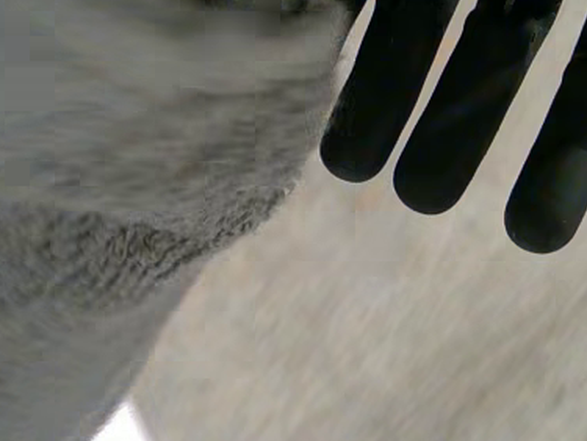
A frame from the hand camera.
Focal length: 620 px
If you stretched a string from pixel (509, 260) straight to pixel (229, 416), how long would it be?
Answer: Approximately 38.6 cm
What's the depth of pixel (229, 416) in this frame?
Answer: Approximately 76.0 cm
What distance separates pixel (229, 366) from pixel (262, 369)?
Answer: Approximately 4.8 cm
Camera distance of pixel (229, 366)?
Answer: Approximately 78.9 cm
